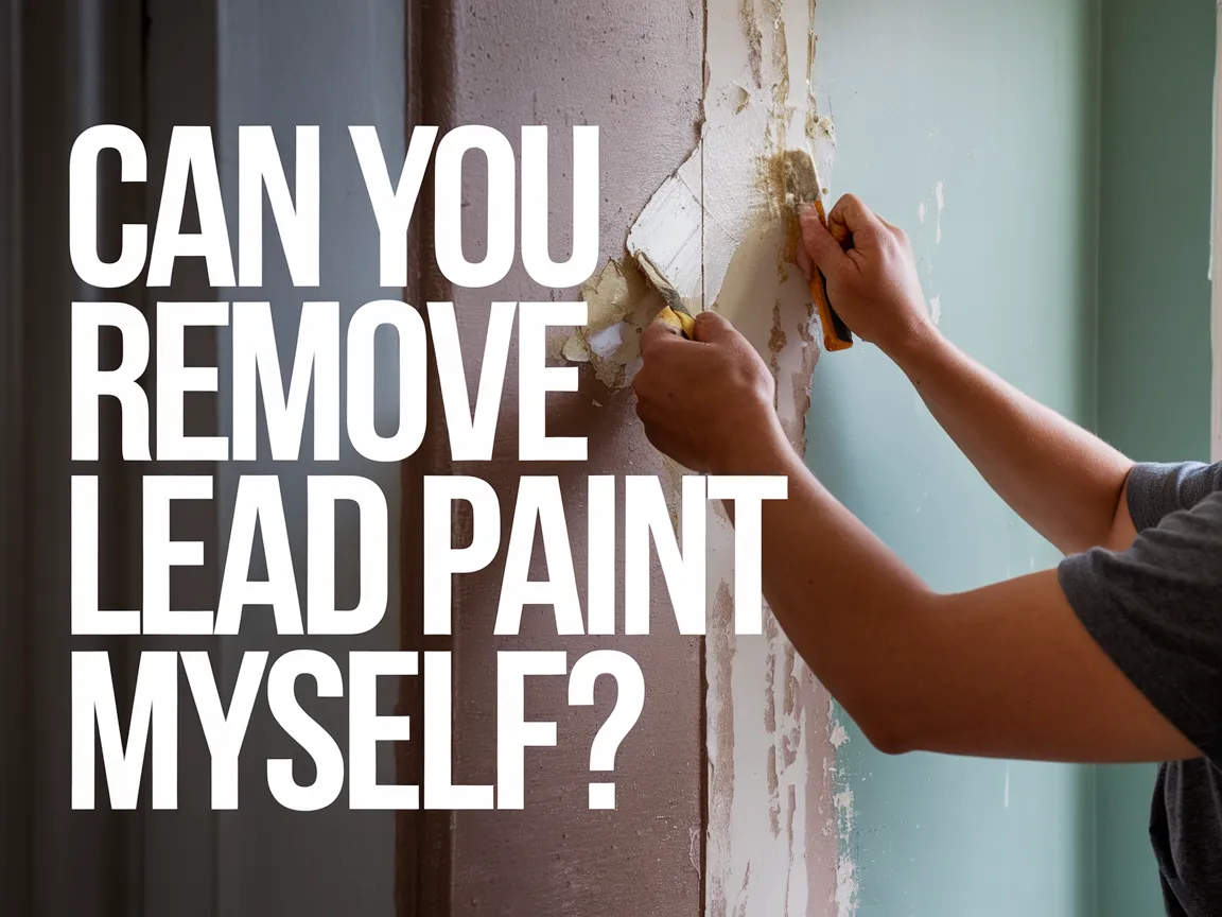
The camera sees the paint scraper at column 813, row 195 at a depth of 1.110 meters.
